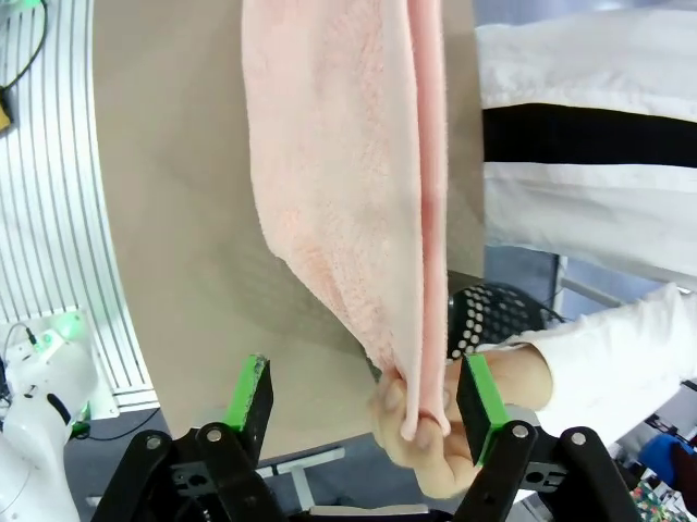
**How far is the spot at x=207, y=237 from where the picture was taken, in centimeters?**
52.8 cm.

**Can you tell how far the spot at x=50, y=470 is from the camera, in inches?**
15.1 in.

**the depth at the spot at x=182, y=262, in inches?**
20.7 in.

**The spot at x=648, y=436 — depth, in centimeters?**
184.0 cm.

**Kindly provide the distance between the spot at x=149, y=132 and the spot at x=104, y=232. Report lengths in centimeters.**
24.0 cm.

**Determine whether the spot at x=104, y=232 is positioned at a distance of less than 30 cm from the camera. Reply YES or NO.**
NO.

